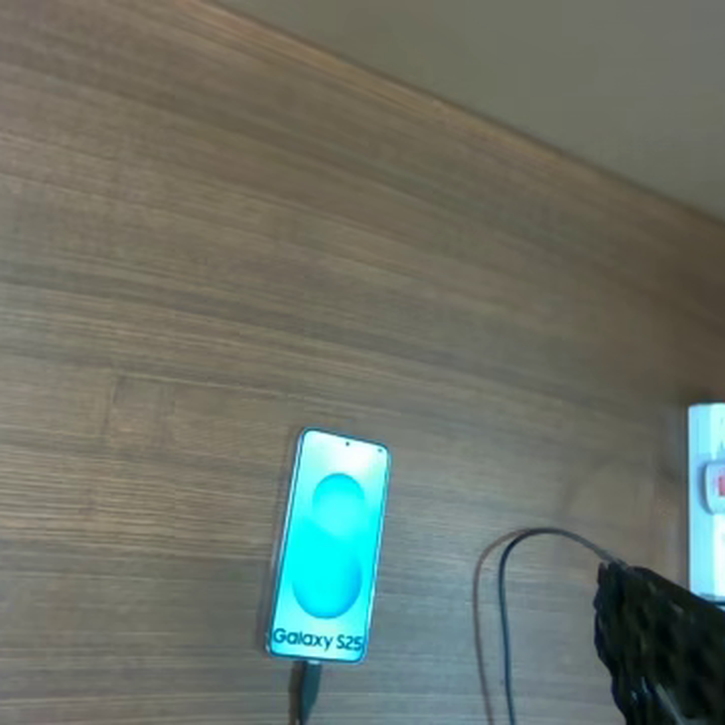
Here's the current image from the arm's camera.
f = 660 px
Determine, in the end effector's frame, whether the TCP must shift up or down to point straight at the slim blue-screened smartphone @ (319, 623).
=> down
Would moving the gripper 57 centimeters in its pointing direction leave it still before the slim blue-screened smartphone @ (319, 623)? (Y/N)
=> N
